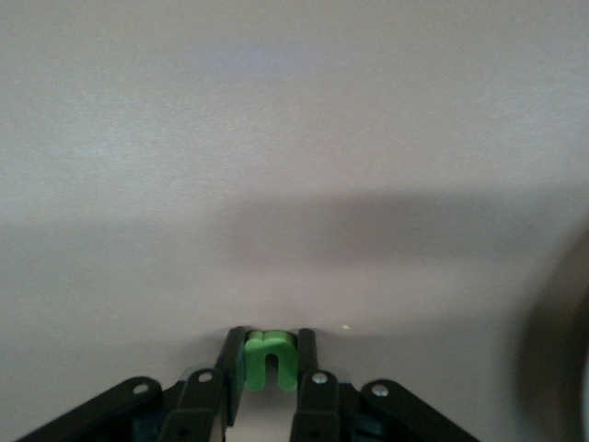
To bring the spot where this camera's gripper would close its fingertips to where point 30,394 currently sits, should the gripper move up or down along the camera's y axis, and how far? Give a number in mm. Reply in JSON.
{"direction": "down", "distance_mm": 22}

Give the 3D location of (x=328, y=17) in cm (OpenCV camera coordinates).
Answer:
(1.3, -8.4, 14.5)

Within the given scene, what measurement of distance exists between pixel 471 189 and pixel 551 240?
41mm

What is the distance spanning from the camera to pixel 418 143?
0.148 metres

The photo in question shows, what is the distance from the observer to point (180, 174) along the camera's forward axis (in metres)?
0.154

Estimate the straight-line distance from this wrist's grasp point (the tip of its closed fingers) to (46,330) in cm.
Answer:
10.6

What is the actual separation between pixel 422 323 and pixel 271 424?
8.3 cm

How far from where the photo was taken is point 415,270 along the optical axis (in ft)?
0.504

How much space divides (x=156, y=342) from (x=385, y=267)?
4.28 inches

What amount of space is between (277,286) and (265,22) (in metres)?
0.112

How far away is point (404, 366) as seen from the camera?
15.8 cm

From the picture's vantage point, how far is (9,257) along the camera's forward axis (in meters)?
0.162

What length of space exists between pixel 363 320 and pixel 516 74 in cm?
12.1

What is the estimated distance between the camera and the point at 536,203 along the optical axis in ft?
0.487

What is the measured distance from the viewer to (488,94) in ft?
0.476

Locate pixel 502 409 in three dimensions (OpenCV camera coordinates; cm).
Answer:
(9.1, 8.3, 15.7)

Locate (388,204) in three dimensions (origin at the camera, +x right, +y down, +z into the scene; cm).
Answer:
(3.9, -0.7, 15.1)

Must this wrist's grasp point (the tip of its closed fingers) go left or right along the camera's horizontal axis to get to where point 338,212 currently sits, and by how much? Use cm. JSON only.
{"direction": "right", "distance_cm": 2.8}

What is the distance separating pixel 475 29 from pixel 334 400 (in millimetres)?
149

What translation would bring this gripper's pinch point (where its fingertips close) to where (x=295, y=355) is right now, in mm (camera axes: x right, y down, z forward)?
(10, -3, -13)

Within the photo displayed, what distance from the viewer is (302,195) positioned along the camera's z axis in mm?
153

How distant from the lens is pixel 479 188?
149 millimetres
